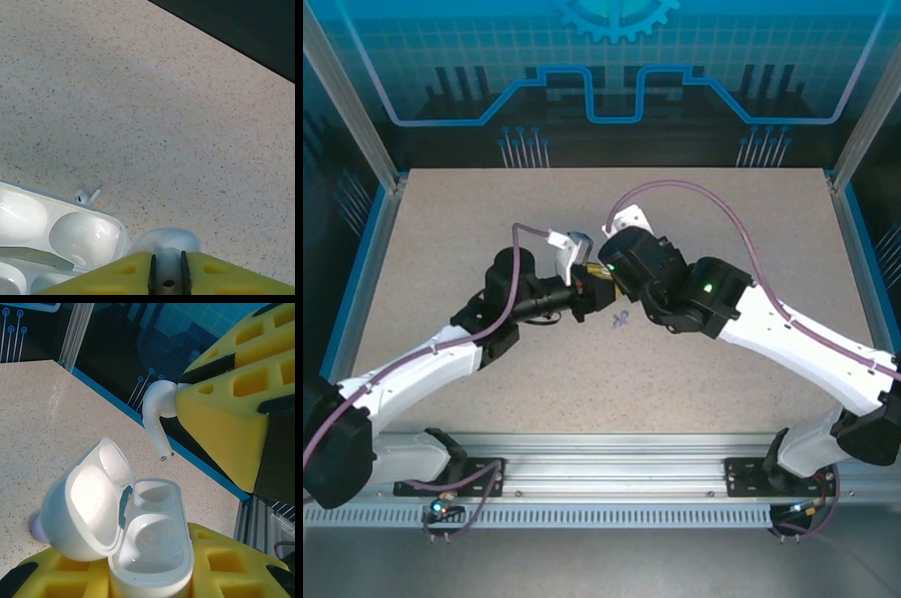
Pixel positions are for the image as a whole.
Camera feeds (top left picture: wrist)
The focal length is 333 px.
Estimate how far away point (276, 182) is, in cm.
50.8
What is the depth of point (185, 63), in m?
0.56
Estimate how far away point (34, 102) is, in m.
0.44
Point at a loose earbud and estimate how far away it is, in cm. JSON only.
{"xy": [85, 196], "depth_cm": 39.4}
